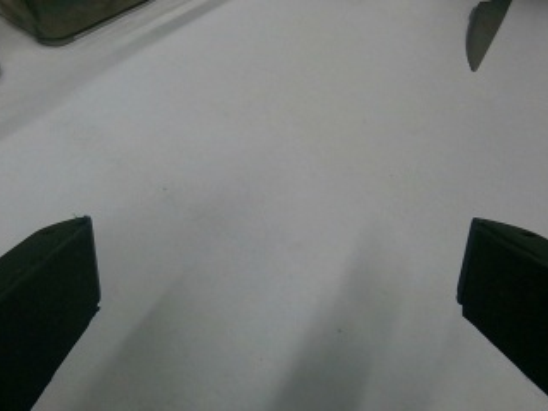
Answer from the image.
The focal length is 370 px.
Give the depth of the surface at x=454, y=336 relative to the camera. Answer in centimetres. 13.3 cm or so.
Determine the distance from the surface at x=449, y=62 to the surface at x=518, y=86. Answer in centimetres. Around 4.3 cm.
Give the depth of the surface at x=518, y=86 relative to the camera. Answer in centimetres. About 24.0 cm from the camera.
Depth to the surface at x=449, y=62, please. Answer in centimetres. The depth is 24.1 cm.
Report the depth value at the surface at x=547, y=163. Answer in centimetres. Its depth is about 20.0 cm.
